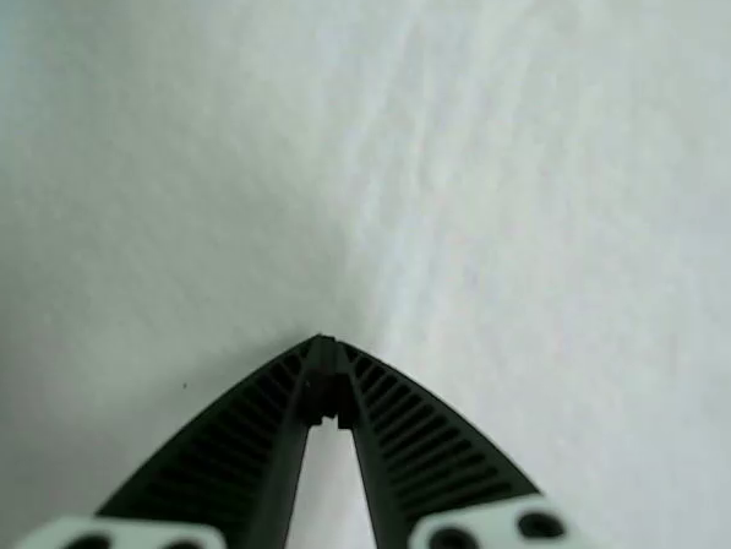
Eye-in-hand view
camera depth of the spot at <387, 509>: 8 centimetres.
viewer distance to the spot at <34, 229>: 13 centimetres.
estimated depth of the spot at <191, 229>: 13 centimetres.
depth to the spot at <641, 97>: 12 centimetres.
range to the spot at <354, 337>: 13 centimetres.
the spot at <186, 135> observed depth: 13 centimetres.
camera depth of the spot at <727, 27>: 11 centimetres.
